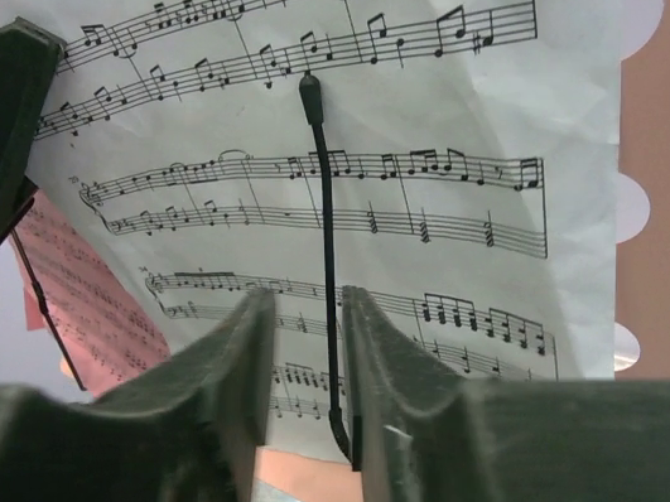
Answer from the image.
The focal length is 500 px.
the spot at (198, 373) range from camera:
8.3 cm
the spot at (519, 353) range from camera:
16.1 cm
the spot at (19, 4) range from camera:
15.3 cm
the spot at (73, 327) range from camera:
33.2 cm
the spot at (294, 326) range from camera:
21.0 cm
